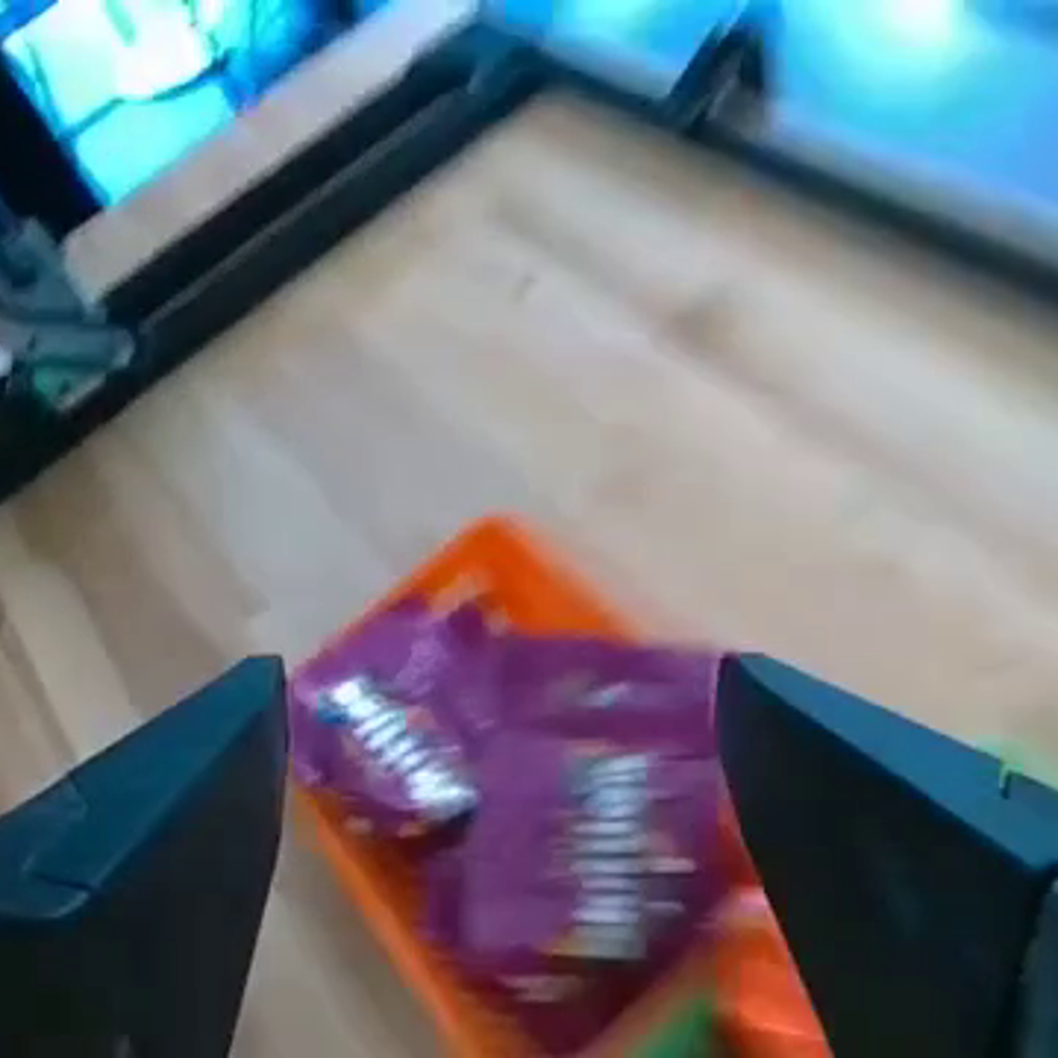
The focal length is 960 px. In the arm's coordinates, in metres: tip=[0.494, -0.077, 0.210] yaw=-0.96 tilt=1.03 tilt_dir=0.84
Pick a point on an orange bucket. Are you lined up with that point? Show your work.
Orange bucket: at (483, 553)
Where the gripper would land, going straight down: (710, 975)
Offset right in the image ≈ -0.055 m
Offset up in the image ≈ 0.139 m
Image right, in the arm's axes = (cos(yaw), sin(yaw)) = (cos(-0.96), sin(-0.96)) = (0.574, -0.819)
Image up, in the arm's axes = (-sin(yaw), cos(yaw)) = (0.819, 0.574)
Move = offset right × image right + offset up × image up = -0.055 × (0.574, -0.819) + 0.139 × (0.819, 0.574) = (0.082, 0.125) m
Goal = tip + move = (0.494, -0.077) + (0.082, 0.125) = (0.576, 0.048) m
Length of the move = √(0.082² + 0.125²) = 0.149 m
Lined up (within 0.02 m)? 0.149 ≥ 0.02, so no
